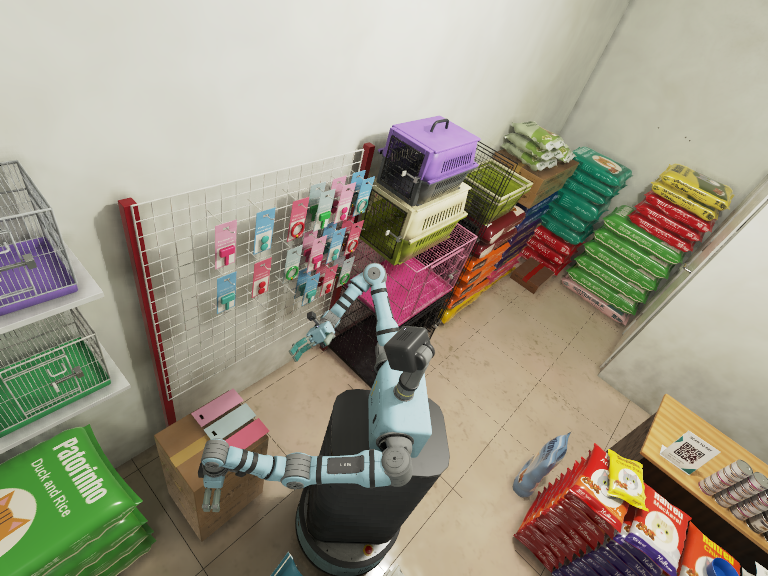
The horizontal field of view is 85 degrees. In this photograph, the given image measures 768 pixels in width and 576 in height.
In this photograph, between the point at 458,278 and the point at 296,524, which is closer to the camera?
the point at 296,524

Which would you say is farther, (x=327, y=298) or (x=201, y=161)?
(x=327, y=298)

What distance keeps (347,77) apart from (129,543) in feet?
6.75

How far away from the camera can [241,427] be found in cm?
180.4

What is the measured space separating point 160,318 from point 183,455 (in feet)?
1.82

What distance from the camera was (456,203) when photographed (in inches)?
85.81

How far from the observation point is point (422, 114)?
220.6cm

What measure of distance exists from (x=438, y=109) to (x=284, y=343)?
5.362 feet

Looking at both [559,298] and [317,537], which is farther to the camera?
[559,298]

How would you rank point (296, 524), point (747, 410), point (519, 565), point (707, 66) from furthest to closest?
point (707, 66) → point (747, 410) → point (519, 565) → point (296, 524)

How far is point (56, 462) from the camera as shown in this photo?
1.54 m

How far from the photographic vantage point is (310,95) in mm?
1590

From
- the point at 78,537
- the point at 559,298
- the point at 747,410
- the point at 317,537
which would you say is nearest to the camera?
the point at 78,537

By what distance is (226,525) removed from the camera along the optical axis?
2.05 metres

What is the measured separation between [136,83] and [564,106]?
362.1 cm

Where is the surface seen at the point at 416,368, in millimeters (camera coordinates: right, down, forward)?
(93, 230, 1202)

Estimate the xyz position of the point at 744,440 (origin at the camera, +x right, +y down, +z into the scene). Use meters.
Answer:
(2.461, 1.041, 2.873)

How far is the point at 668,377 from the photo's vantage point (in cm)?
304.9

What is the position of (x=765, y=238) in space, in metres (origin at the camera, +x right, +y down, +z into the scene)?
(2.168, -0.281, 2.392)

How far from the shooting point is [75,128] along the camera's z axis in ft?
3.59

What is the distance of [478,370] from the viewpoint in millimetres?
3159

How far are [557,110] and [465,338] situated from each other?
7.078 feet

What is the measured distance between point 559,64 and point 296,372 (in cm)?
291.3
